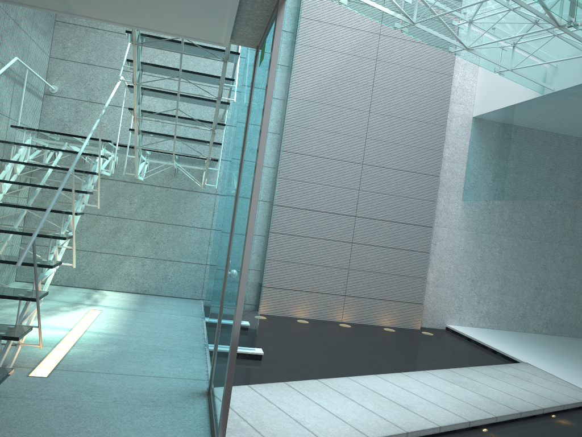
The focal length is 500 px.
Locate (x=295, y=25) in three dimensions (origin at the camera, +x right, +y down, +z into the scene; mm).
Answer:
(34, -1403, 4028)

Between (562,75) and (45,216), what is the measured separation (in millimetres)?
4704

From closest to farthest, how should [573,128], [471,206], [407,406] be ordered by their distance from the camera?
[407,406] → [573,128] → [471,206]

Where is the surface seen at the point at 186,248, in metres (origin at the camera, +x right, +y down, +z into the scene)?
(-1.19, 0.53, 5.69)

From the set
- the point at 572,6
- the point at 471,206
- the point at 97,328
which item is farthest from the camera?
the point at 471,206

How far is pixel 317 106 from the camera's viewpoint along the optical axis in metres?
5.82

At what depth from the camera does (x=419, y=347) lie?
16.8 ft

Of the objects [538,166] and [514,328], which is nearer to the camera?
[538,166]

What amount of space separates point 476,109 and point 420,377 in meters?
3.80

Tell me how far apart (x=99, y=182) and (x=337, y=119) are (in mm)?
2875

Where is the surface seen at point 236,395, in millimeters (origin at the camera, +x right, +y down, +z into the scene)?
(-317, 1133, 2943)

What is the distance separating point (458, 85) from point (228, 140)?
3278 millimetres

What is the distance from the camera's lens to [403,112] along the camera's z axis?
6037mm

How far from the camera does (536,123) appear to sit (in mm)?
5183

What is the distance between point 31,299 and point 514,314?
5.78m

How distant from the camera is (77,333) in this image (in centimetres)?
376

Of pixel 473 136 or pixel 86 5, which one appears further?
pixel 473 136

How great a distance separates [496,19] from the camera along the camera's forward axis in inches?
167

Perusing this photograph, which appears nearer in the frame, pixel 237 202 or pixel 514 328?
pixel 237 202

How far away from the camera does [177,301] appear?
545 cm

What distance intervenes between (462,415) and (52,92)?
4967mm

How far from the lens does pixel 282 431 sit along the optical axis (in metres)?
2.53

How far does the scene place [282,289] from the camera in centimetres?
573
